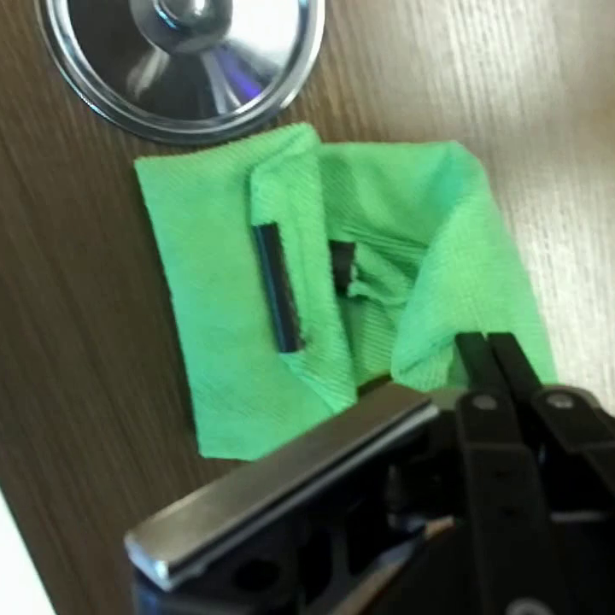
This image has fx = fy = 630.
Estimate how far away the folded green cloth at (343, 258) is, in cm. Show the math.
True size ≈ 10.0 cm
Edge pixels: (314, 128), (371, 380)
Apparent size = √((371 - 314)² + (380 - 128)²) = 258 px
Depth = focal length × true size / apparent size = 630 × 10.0 / 258 = 24.4 cm
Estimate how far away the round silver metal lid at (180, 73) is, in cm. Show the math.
True size ≈ 8.9 cm
Edge pixels: (61, 73), (309, 73)
Apparent size = 309 - 61 = 248 px
Depth = focal length × true size / apparent size = 630 × 8.9 / 248 = 22.6 cm
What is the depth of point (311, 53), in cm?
23.4
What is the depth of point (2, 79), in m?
0.23
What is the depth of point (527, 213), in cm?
26.2
